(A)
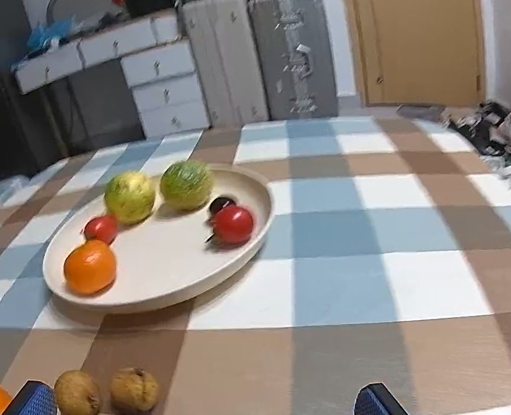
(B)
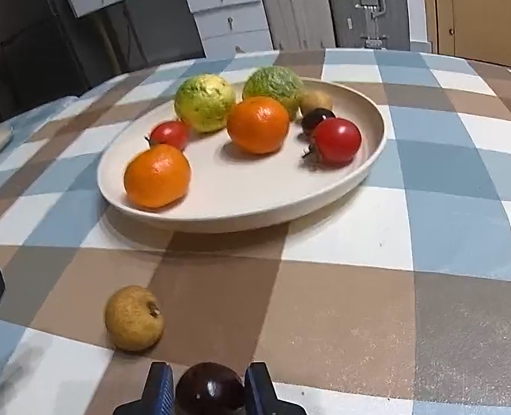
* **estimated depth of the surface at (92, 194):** 0.3m
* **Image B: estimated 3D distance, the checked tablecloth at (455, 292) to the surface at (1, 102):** 3.5m
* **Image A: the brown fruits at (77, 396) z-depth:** 0.2m
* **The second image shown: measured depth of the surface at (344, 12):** 1.8m
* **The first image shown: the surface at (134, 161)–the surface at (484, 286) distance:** 0.5m
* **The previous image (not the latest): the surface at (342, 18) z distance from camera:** 2.6m
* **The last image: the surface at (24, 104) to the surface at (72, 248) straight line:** 3.1m
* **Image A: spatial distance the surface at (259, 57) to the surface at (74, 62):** 1.1m
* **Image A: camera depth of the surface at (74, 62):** 2.0m
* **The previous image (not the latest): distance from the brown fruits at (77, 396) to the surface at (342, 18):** 3.1m
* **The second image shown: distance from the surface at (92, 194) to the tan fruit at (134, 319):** 0.2m
